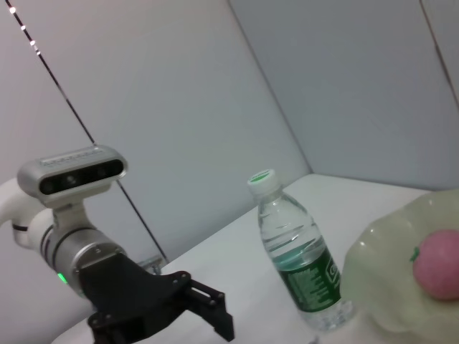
When the bottle is moved to the fruit plate near <378, 281>, does it go right or left in the photo?
right

If the fingers spread to 1.4 inches, is the bottle too wide for them? Yes or no?
yes

